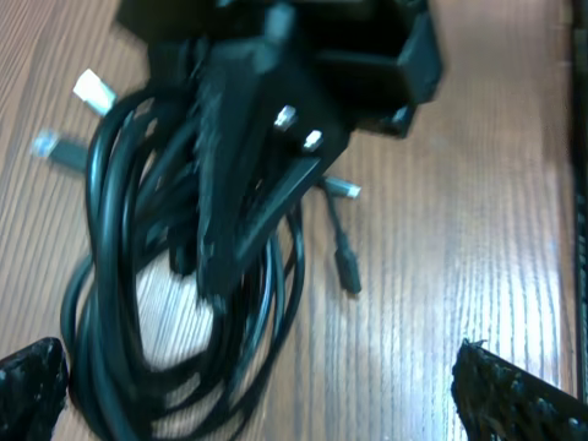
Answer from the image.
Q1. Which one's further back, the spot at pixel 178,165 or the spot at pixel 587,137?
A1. the spot at pixel 587,137

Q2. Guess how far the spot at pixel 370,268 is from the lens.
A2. 0.306 m

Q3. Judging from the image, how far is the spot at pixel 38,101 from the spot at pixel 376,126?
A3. 0.338 m

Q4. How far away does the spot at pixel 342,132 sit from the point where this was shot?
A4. 0.143 m

